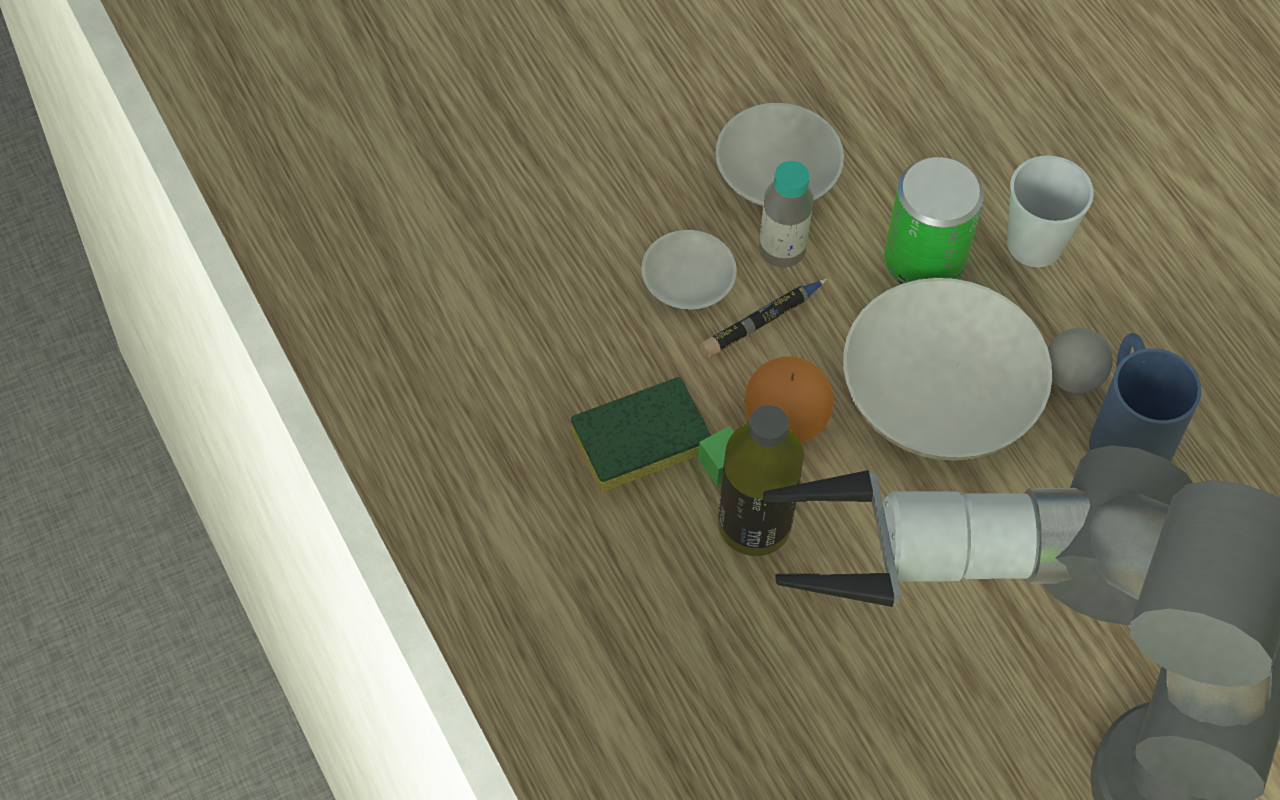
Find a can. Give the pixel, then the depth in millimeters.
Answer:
(933, 220), 1897 millimeters

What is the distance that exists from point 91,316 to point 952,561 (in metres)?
1.374

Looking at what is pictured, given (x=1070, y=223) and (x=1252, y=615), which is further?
(x=1070, y=223)

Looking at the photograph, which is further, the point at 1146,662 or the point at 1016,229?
the point at 1016,229

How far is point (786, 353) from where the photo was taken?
1.956 metres

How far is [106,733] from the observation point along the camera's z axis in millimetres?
2419

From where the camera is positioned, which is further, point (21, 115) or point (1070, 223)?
point (21, 115)

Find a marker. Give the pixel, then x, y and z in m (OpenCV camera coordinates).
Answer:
(758, 319), at (0.104, -0.071, 1.956)

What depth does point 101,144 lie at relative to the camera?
171.0 centimetres

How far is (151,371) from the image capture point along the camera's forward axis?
7.479 feet

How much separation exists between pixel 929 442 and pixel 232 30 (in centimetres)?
77.5

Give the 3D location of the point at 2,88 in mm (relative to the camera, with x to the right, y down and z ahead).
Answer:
(-814, -398, 2853)

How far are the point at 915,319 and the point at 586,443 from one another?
1.032 ft

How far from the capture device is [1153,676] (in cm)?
180.9

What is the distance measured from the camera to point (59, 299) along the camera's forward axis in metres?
2.695

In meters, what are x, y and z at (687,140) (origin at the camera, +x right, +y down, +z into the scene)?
(0.044, -0.240, 2.069)

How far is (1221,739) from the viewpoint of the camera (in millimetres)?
1560

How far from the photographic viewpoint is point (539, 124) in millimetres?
2075

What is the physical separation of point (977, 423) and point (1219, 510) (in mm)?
474
